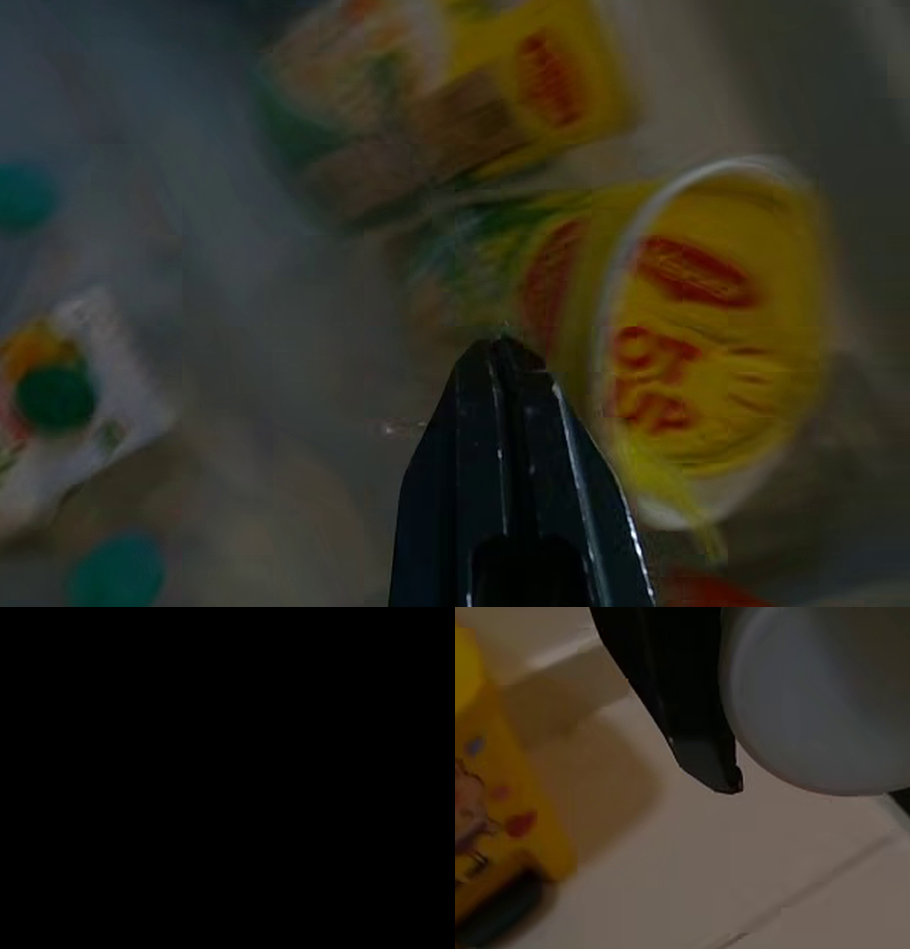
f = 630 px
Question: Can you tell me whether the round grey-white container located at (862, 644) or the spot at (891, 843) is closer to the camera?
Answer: Looks like the round grey-white container located at (862, 644).

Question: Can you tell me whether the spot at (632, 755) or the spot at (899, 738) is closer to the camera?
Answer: Looks like the spot at (899, 738).

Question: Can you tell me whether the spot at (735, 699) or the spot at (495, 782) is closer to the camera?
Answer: Looks like the spot at (735, 699).

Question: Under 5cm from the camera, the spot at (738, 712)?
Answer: No

